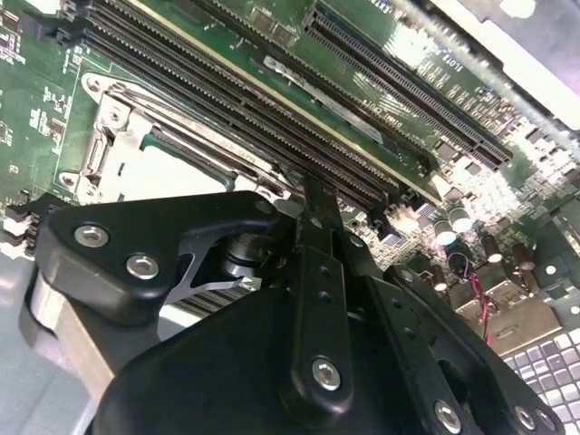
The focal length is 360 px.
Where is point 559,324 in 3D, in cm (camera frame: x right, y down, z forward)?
(11.5, 4.6, 15.0)

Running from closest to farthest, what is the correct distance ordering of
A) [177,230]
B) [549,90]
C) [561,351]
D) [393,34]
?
[549,90], [177,230], [393,34], [561,351]

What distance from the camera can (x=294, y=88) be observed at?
0.429ft

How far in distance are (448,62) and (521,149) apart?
4.9 centimetres

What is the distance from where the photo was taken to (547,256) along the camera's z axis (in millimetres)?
160

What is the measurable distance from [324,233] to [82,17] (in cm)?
11.0

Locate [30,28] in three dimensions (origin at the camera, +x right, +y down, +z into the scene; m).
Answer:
(-0.083, -0.060, 0.114)

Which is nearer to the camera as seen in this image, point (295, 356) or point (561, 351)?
point (295, 356)

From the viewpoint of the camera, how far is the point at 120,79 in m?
0.140

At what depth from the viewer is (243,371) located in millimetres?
64

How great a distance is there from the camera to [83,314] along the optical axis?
6.7 centimetres

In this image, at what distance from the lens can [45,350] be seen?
0.078 metres

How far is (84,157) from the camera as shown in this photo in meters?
0.161

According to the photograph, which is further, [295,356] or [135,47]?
[135,47]

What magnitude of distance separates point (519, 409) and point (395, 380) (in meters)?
0.031

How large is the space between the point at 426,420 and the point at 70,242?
0.072m

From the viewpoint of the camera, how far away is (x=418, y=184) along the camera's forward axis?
0.448 ft

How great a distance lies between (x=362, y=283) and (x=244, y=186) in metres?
0.079

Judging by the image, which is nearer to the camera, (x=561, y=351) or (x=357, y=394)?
(x=357, y=394)

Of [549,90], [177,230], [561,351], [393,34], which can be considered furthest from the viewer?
[561,351]

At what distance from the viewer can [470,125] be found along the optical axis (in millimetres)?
128

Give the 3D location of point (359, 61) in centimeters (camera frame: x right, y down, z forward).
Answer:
(2.4, -5.2, 11.9)

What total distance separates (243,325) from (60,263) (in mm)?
36
